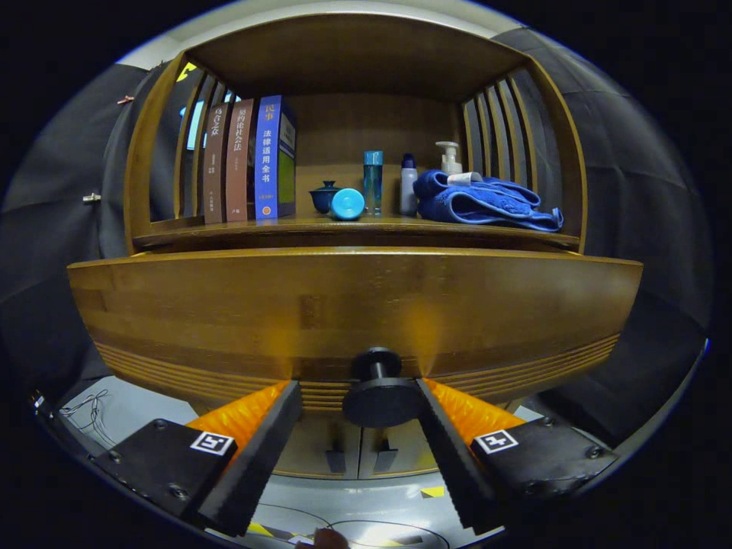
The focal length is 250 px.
> Is it the case that the surface at (389, 325) lies farther from the camera than the white pump bottle at (449, 158)? (yes/no)
no
> distance camera the surface at (218, 238)
[meters]
0.202 metres
> Measure the straight-line distance from the surface at (194, 207) to the white pump bottle at (449, 158). [meters]
0.471 metres
> Could you tell me how far apart the blue cap at (409, 161) and the surface at (438, 312) really are (meters)?
0.398 metres
